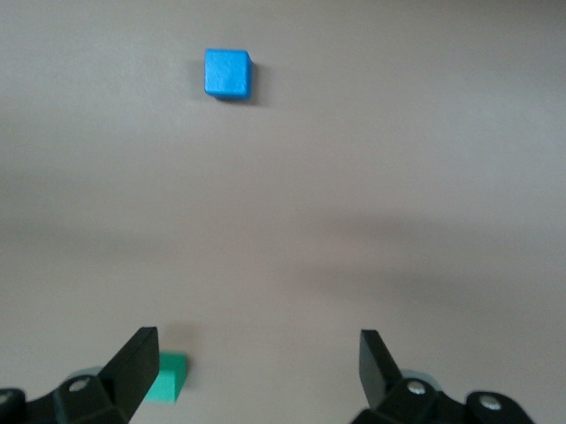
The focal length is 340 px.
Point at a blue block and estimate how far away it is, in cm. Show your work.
Pixel: (228, 68)
Edges: (205, 73), (251, 75)
Size in the image = √((251 - 205)² + (75 - 73)²) = 46 px
Actual size ≈ 5.4 cm
Depth = focal length × actual size / size in the image = 340 × 5.4 / 46 = 39.9 cm
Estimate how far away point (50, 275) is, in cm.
49.9
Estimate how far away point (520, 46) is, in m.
0.423
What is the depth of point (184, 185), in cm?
46.7
